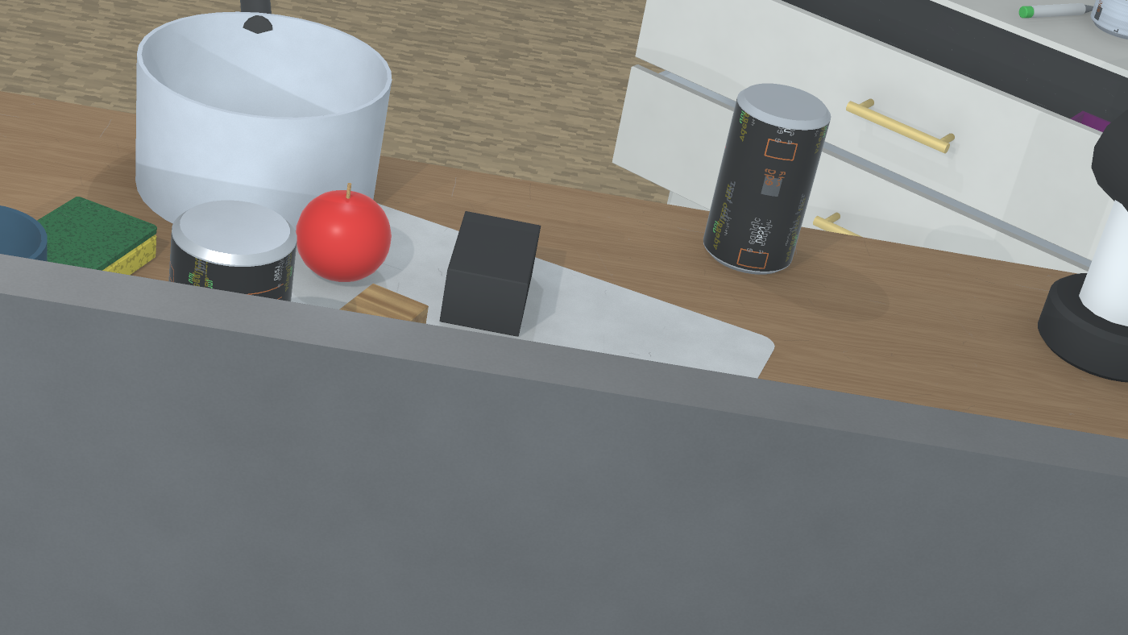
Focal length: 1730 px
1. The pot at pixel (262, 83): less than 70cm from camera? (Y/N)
N.
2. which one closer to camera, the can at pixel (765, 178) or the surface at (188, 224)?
The surface at (188, 224), it seems.
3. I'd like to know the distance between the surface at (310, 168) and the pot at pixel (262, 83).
My estimate is 16.2cm.
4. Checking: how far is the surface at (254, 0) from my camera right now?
124.6cm.
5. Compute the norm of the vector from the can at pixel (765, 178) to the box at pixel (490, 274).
About 22.1cm apart.
